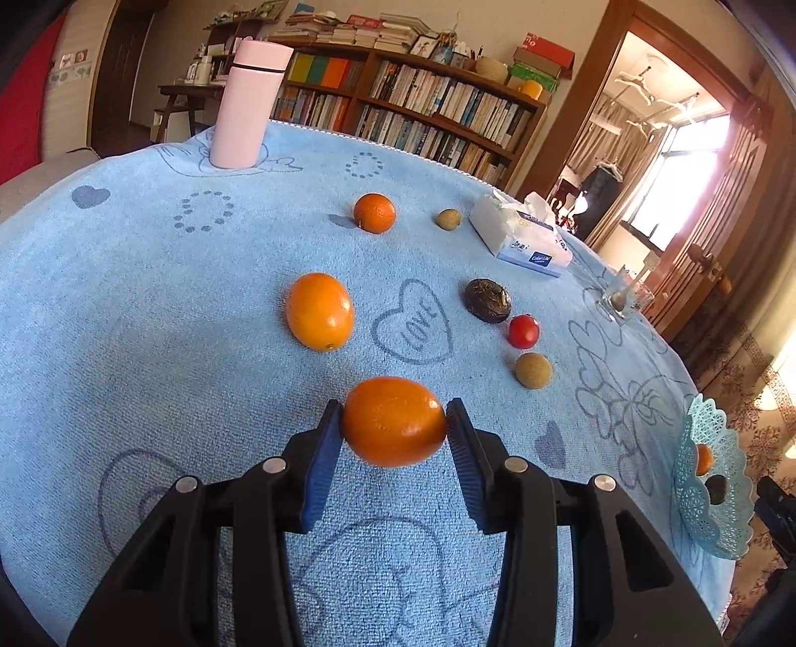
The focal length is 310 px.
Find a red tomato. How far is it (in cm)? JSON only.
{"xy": [523, 329], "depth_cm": 22.4}
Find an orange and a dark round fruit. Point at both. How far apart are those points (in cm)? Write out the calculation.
Orange: at (393, 421), depth: about 10.4 cm
Dark round fruit: at (487, 299), depth: about 23.2 cm
Gap across the image: about 9.1 cm
Depth gap = 23.2 - 10.4 = 12.8 cm
Distance = sqrt(gap across the image^2 + depth gap^2) = sqrt(9.1^2 + 12.8^2) = 15.7 cm
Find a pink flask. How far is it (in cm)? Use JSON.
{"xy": [236, 133], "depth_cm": 25.7}
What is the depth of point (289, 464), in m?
0.076
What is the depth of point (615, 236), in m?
3.341
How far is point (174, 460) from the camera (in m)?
0.092
